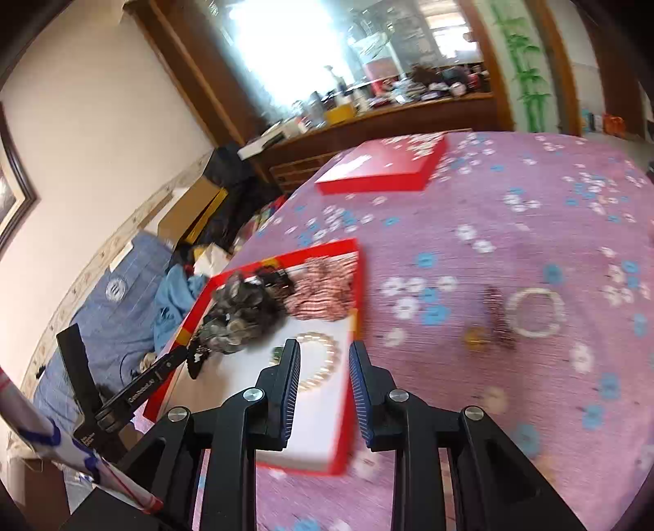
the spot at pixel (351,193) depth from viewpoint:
477 millimetres
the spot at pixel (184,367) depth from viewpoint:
311 millimetres
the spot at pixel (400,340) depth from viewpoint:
219 millimetres
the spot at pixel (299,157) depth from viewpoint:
1027 millimetres
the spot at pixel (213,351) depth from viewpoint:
307 millimetres
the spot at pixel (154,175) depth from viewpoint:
1244 millimetres
